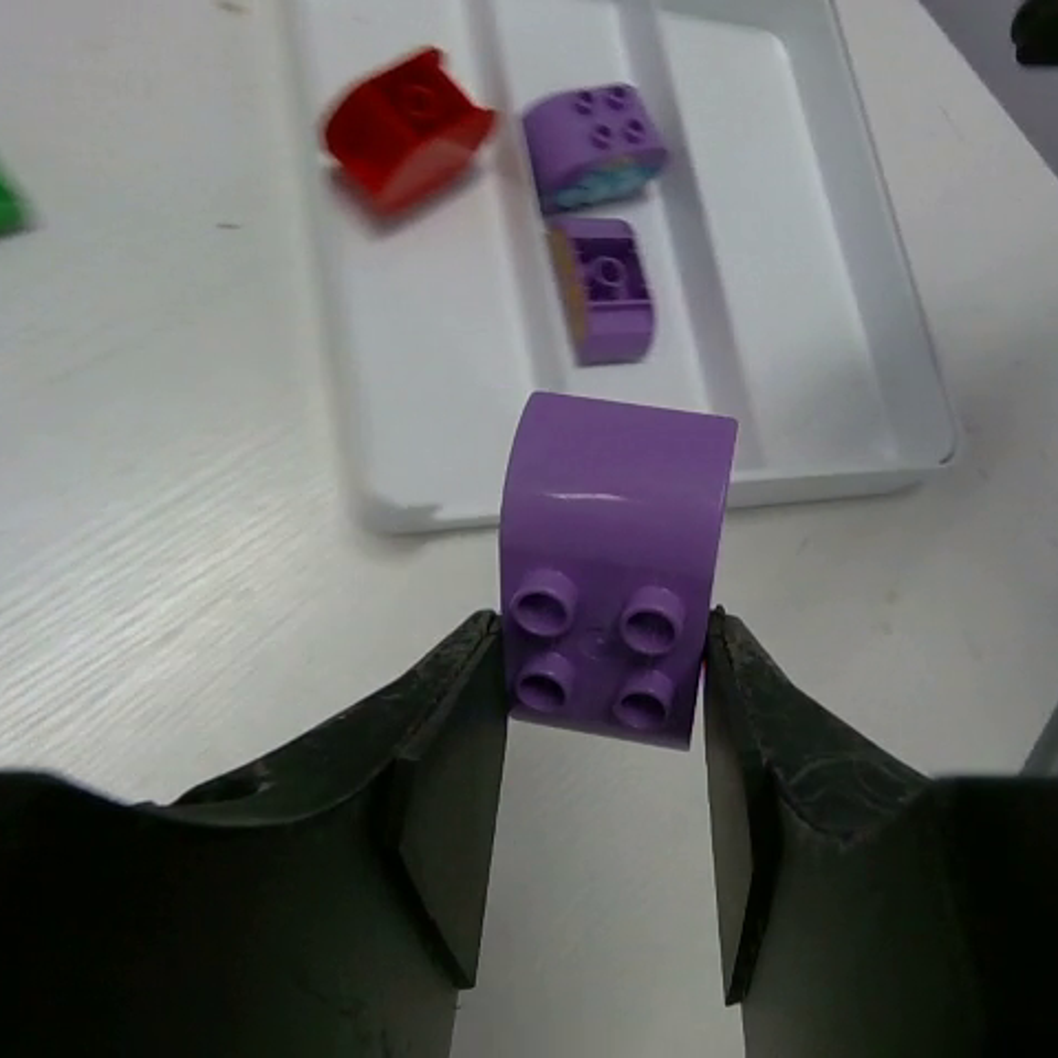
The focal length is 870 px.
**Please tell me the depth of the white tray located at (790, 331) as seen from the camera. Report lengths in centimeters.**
41.9 cm, roughly.

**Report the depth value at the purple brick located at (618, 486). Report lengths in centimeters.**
The depth is 12.2 cm.

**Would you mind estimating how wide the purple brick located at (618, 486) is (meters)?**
Around 0.031 m across.

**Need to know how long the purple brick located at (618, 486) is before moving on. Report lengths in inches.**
2.1 in or so.

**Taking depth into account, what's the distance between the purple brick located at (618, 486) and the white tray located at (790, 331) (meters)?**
It comes to 0.320 m.

